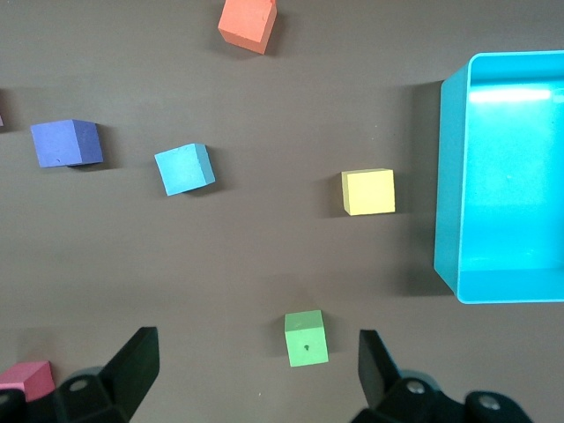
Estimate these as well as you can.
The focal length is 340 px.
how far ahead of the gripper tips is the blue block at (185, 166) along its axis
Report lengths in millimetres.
330
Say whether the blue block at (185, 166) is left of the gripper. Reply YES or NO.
YES
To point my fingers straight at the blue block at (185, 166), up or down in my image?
up
